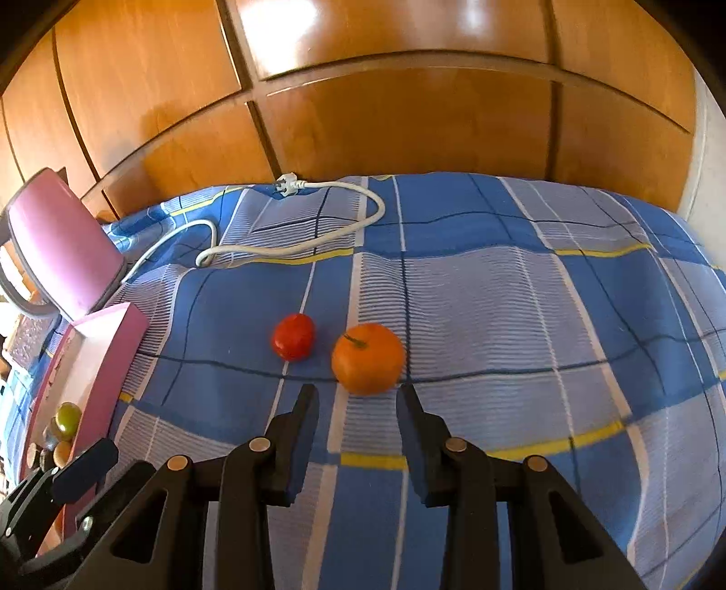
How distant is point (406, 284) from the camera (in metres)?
0.196

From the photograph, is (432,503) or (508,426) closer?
(432,503)

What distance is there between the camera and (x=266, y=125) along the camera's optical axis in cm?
28.9

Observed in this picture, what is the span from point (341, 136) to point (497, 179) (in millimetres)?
198

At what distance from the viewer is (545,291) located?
0.168m

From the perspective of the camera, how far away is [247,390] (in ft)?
0.539

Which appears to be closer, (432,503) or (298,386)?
(432,503)

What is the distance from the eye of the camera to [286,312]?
199mm

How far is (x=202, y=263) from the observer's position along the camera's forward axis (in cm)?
24.2

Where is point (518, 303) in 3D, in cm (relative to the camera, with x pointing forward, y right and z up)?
(16.6, 10.9, 0.9)

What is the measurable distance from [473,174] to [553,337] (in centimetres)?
23.0

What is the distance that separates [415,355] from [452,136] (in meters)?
0.288

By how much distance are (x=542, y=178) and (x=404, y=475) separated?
1.327 ft

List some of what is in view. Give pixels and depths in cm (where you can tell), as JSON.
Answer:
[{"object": "orange fruit", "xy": [369, 359], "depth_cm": 13.5}, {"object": "red tomato", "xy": [294, 337], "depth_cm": 16.4}, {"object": "blue checked cloth", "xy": [477, 318], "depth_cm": 16.7}, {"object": "white cord", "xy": [318, 241]}]

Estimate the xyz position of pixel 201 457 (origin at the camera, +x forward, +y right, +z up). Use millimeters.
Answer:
(137, -95, -87)

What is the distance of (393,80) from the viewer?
23.5cm

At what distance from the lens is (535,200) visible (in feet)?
0.798

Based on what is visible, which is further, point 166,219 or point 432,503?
point 166,219
